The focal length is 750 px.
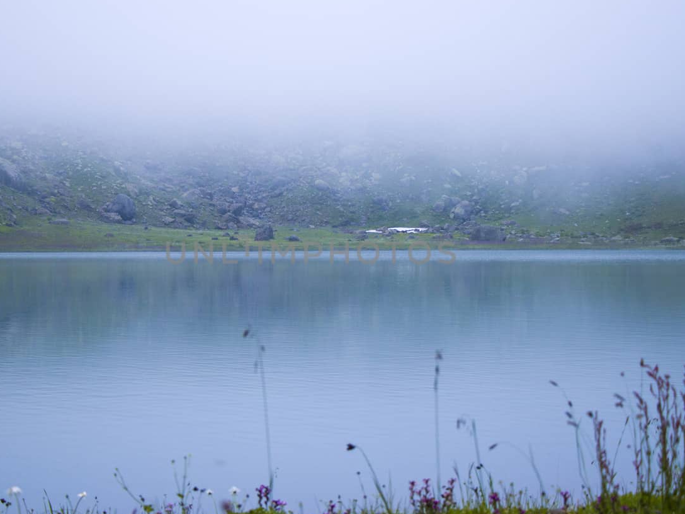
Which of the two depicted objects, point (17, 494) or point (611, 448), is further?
point (611, 448)

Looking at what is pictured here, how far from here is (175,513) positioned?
851 centimetres

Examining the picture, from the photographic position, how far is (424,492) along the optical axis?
9.11 m

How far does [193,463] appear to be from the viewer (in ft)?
37.4

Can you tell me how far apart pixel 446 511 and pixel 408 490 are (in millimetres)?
2524

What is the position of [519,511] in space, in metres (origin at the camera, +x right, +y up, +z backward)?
(1.58, -2.28, -6.81)

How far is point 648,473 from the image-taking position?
5773 mm

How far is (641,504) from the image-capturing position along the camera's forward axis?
584cm

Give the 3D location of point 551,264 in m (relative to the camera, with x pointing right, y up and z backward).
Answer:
(21.93, -0.75, -79.86)

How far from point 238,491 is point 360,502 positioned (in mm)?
1667

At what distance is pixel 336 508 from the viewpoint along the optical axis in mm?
9067

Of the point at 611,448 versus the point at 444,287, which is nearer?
the point at 611,448

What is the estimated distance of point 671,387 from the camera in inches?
234

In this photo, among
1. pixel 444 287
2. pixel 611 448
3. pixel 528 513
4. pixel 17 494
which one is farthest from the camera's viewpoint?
pixel 444 287

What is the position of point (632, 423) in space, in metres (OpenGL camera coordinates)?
(4.88, -2.81, -12.87)

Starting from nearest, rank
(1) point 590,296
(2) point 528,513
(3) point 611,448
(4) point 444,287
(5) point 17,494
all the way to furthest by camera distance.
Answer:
(2) point 528,513 < (5) point 17,494 < (3) point 611,448 < (1) point 590,296 < (4) point 444,287

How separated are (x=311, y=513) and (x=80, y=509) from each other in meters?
2.96

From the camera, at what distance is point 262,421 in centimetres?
1400

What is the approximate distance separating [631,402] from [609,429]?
221 cm

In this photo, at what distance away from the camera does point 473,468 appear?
1096 cm

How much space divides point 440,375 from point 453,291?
24.0m

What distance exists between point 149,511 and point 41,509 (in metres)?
3.43
